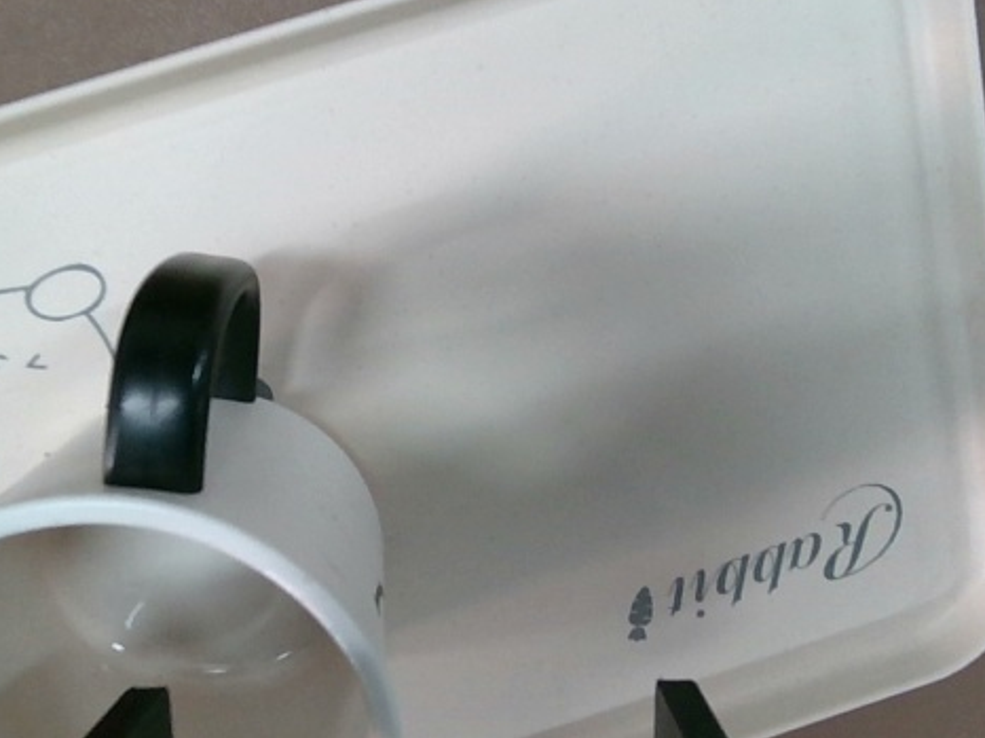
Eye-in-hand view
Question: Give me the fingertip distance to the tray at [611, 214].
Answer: Roughly 12.2 cm.

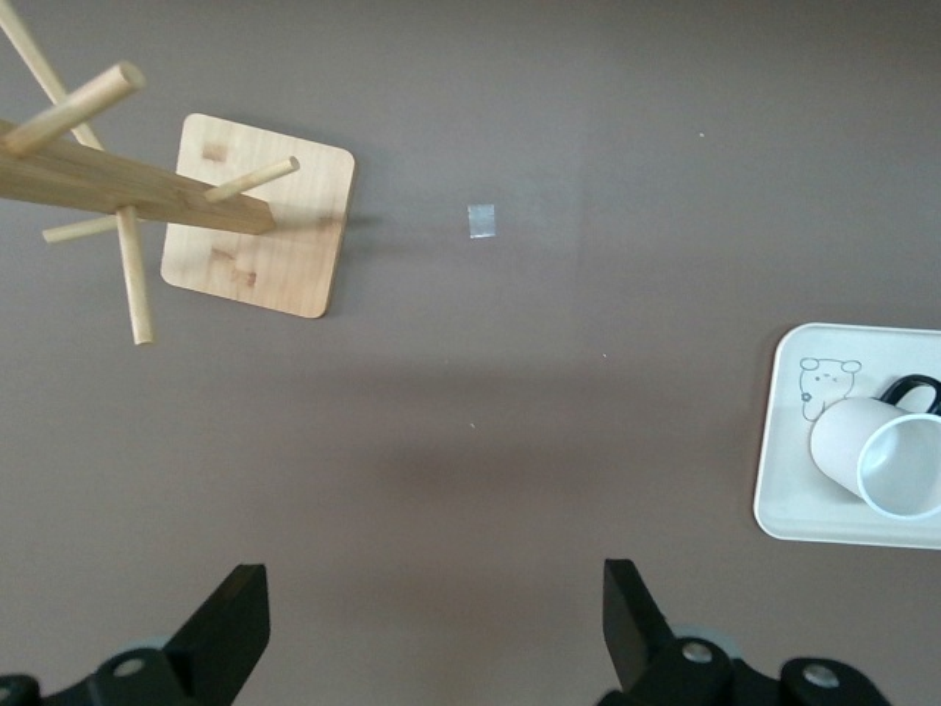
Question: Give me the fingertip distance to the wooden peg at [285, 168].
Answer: Roughly 30.6 cm.

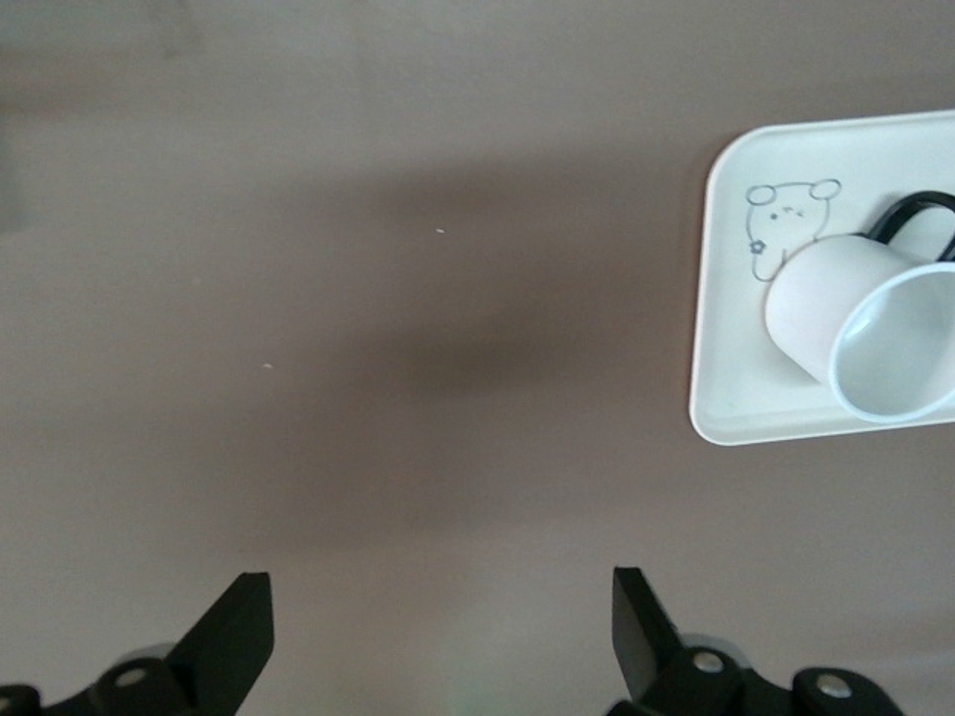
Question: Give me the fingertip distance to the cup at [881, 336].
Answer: Roughly 36.5 cm.

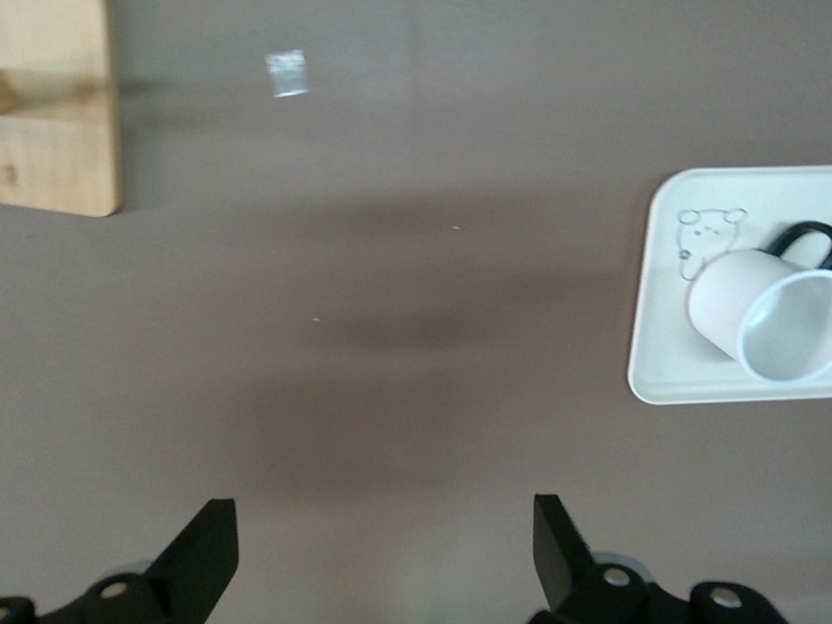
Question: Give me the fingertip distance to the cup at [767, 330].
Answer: Roughly 43.9 cm.

